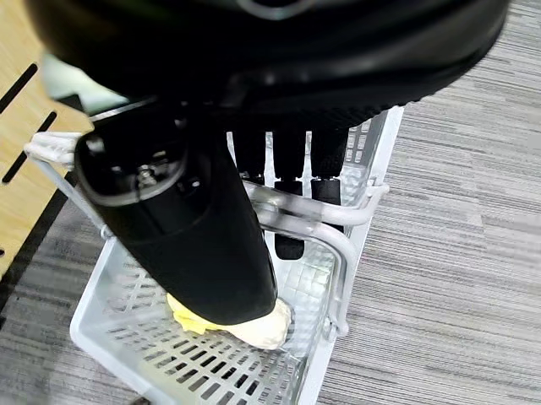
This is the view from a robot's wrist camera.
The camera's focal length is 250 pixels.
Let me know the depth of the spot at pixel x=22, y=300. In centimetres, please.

It's 58.2 centimetres away.

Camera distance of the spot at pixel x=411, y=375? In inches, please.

Depth: 21.0 inches.

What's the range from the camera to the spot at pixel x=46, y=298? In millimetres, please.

About 588 millimetres from the camera.

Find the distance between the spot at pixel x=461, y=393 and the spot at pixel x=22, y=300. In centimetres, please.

98.3 centimetres or so.

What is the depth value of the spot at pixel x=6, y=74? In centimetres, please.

It's 46.5 centimetres away.

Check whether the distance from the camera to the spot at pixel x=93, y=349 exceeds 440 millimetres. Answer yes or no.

No

